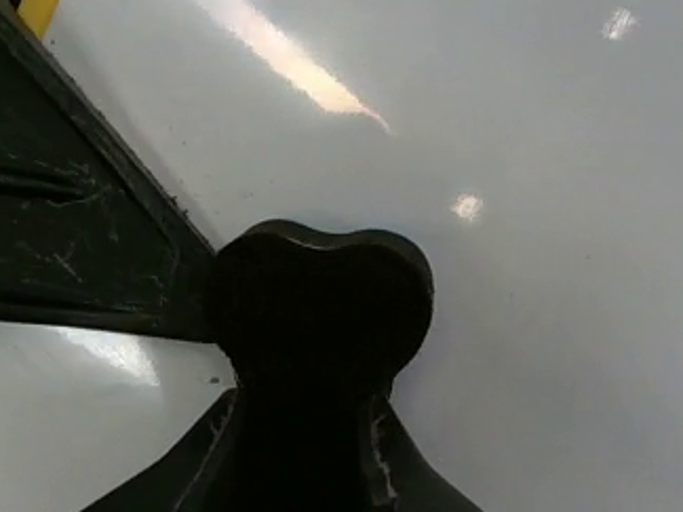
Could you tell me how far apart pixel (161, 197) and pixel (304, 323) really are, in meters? 0.036 meters.
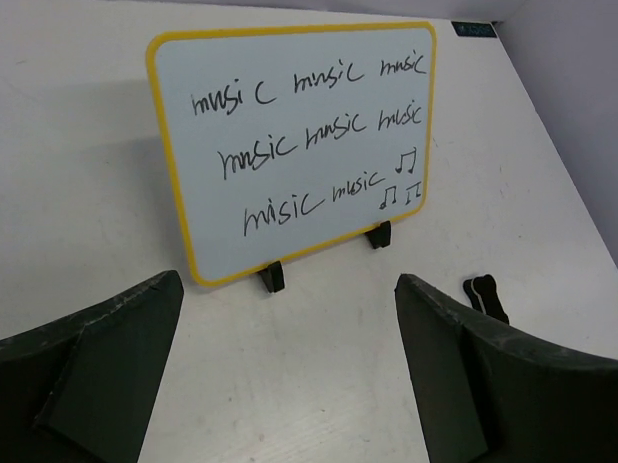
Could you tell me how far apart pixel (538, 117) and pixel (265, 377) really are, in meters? 0.660 meters.
